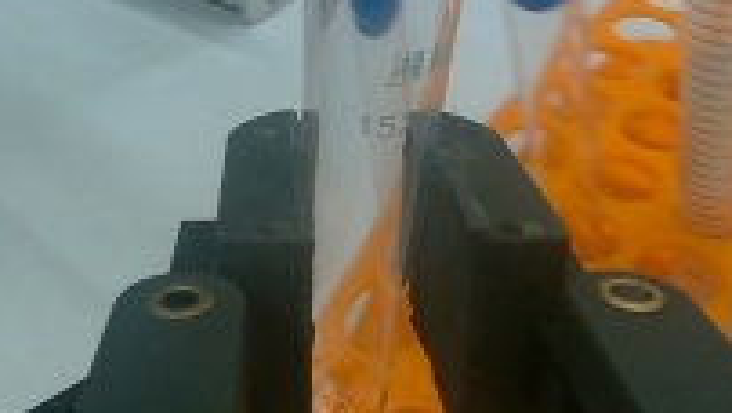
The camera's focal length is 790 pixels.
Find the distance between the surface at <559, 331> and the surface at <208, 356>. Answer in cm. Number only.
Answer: 3.4
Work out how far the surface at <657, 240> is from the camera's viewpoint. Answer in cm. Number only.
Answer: 18.2
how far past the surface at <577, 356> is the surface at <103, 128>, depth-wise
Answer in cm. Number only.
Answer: 23.5
